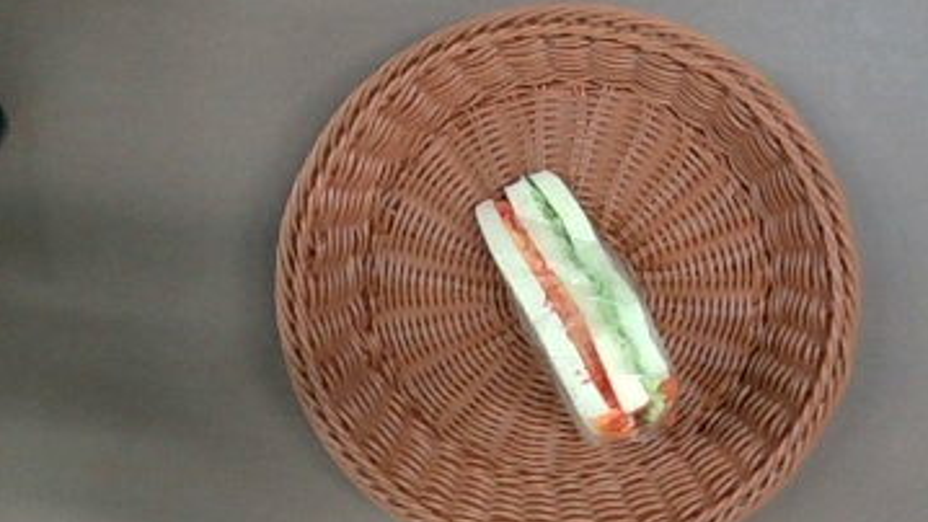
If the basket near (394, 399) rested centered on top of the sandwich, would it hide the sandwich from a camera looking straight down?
Yes
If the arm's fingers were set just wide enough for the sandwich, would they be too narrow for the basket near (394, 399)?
Yes
